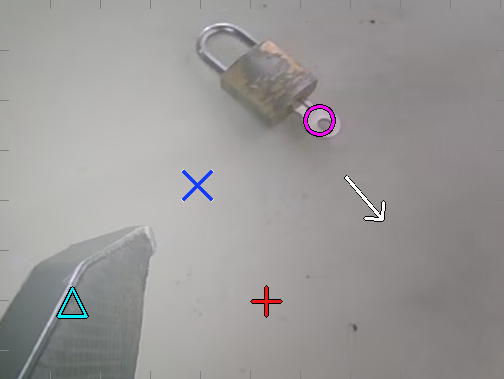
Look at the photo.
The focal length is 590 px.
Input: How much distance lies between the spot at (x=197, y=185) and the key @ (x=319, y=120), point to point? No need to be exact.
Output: approximately 2 inches
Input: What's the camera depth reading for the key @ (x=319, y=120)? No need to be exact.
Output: approximately 8 inches
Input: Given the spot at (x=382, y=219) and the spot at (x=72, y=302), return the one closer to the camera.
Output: the spot at (x=72, y=302)
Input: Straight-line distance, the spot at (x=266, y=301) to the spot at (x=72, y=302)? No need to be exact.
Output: approximately 4 inches
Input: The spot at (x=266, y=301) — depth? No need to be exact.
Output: approximately 7 inches
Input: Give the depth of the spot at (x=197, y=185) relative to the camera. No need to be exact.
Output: approximately 7 inches
